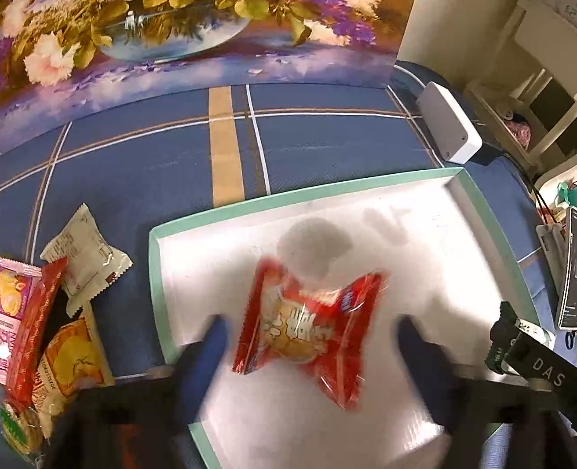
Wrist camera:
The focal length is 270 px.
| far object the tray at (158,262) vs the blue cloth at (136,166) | The blue cloth. |
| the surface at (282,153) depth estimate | 24.3 cm. |
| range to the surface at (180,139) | 23.8 cm. |
